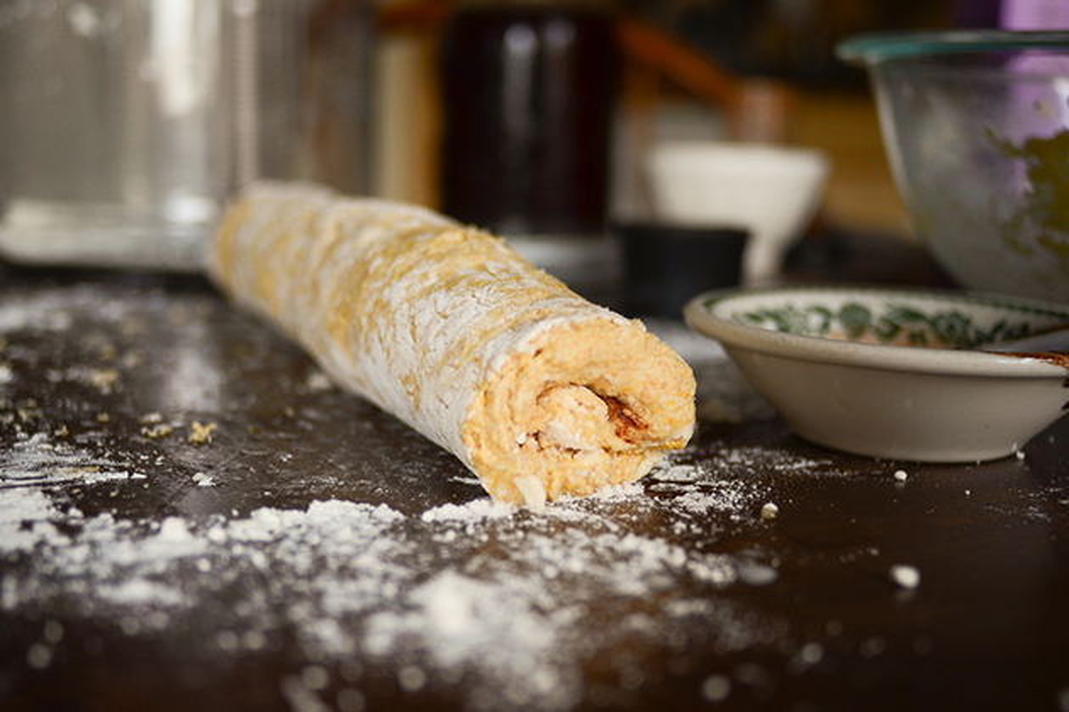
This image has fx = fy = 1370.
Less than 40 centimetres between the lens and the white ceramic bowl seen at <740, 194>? no
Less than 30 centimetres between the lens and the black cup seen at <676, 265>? no
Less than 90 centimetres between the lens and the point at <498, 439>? yes
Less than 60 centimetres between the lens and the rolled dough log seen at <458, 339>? yes
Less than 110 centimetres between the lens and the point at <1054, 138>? yes
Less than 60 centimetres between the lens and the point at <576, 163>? no
